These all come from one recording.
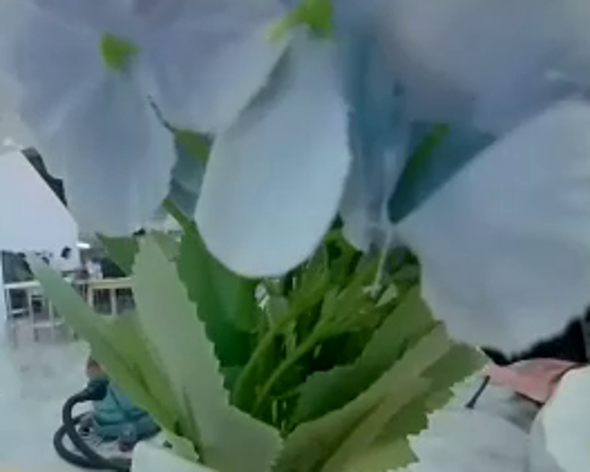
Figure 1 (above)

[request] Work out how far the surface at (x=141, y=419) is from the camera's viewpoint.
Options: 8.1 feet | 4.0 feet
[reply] 4.0 feet
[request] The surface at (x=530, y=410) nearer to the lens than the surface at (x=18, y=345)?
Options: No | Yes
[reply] Yes
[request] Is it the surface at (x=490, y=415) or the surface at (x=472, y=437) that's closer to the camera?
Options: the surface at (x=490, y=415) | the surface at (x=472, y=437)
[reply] the surface at (x=472, y=437)
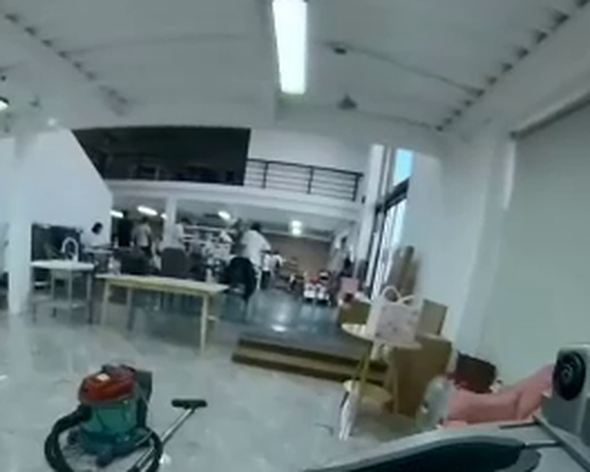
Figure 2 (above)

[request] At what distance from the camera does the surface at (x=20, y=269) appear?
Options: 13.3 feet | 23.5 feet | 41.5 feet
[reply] 13.3 feet
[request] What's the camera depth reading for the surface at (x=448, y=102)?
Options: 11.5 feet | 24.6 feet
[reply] 11.5 feet
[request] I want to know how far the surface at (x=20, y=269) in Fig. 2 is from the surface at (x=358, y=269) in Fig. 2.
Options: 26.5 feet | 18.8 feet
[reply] 18.8 feet
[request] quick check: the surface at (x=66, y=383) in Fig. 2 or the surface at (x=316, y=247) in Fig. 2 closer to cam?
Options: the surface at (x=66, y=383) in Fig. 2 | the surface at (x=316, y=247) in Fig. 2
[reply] the surface at (x=66, y=383) in Fig. 2
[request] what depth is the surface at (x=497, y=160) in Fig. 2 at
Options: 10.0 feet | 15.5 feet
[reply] 10.0 feet
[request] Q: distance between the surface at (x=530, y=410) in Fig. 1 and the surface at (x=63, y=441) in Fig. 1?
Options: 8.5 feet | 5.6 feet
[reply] 8.5 feet
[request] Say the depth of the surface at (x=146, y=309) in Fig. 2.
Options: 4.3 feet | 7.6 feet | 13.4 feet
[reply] 13.4 feet
